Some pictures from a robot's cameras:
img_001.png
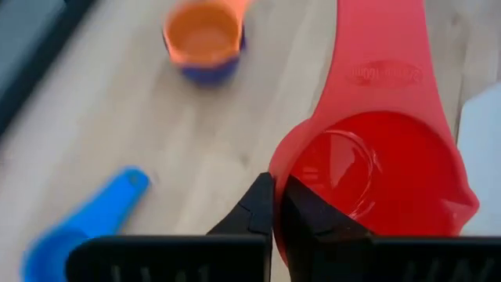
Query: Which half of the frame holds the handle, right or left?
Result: Left.
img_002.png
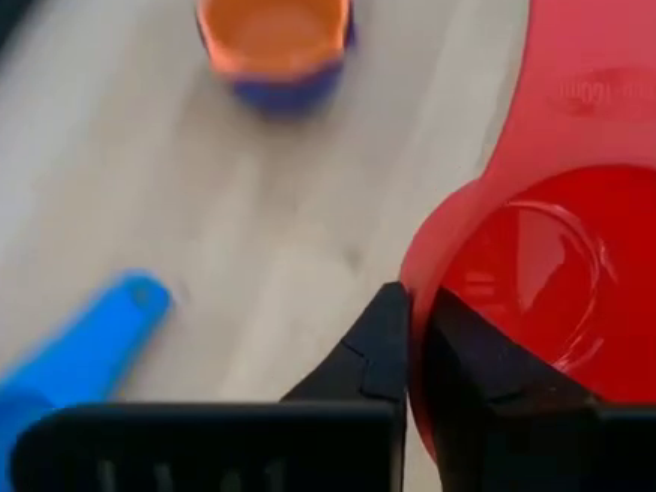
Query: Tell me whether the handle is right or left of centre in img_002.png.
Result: Left.
